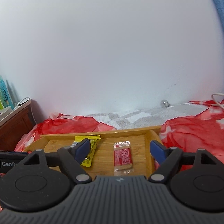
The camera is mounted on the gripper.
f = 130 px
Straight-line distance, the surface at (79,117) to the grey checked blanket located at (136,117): 9.1 inches.
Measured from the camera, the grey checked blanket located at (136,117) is 16.9 inches away.
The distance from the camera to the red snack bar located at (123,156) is 9.9 inches.
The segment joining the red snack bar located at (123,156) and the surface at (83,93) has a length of 14.5 inches.
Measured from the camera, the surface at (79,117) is 20.3 inches away.
